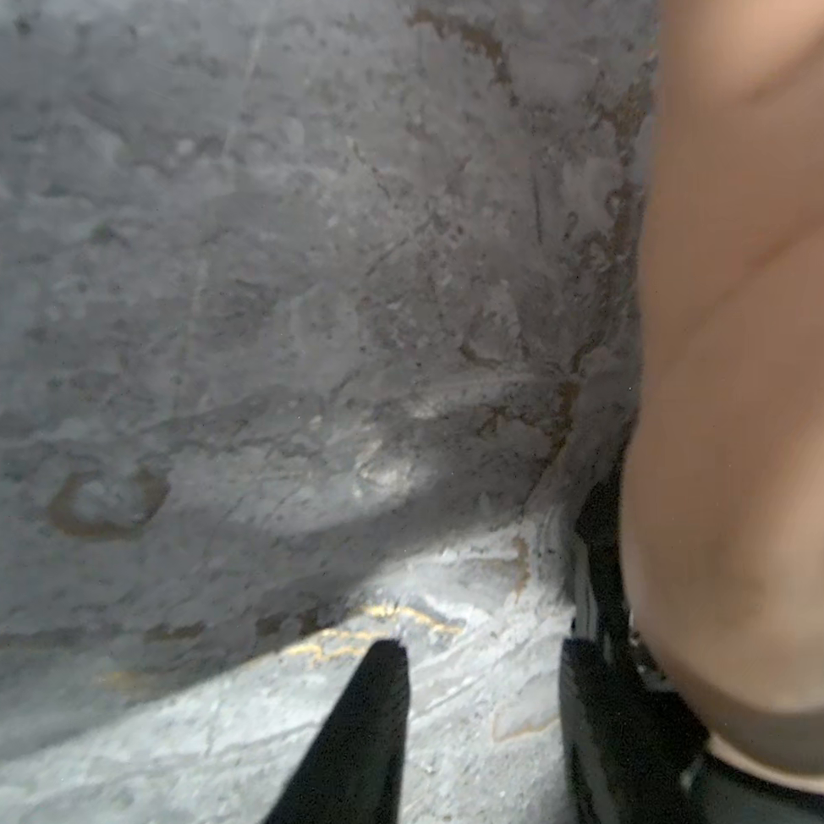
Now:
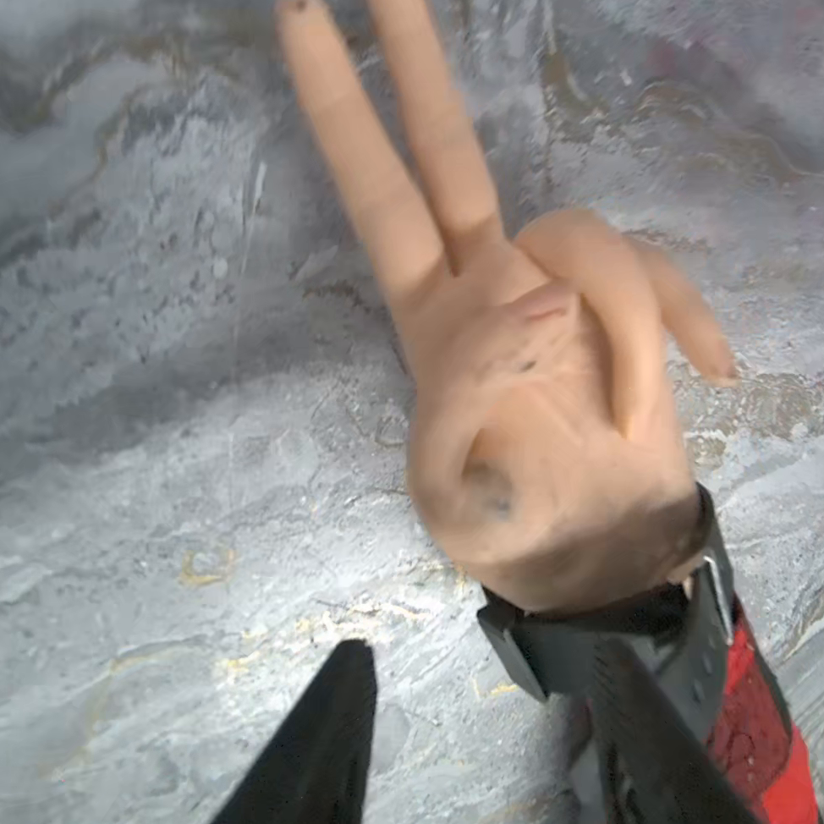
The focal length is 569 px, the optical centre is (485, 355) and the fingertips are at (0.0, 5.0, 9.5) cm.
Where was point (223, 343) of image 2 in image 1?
[224, 58]
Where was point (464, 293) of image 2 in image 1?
out of view
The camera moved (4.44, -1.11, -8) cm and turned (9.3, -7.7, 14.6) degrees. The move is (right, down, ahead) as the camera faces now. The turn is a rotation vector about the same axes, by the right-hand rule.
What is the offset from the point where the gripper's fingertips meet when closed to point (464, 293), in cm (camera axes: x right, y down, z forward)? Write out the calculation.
Same point in image 1: out of view, so can't triangulate
Depth by eye ≈ 13.2 cm
Right of the camera = (x − centre x) × depth ÷ focal length = (464 − 485) × 13.2 ÷ 569 = -0.5 cm
Down from the camera = (y − centre y) × depth ÷ focal length = (293 − 355) × 13.2 ÷ 569 = -1.4 cm
From the fingertips = (right, down, depth) − fingertips = (-0.5, -1.4, 13.2) − (0.0, 5.0, 9.5) = (-0.5, -6.4, 3.7) cm
Is that point where the fingertips would close? no
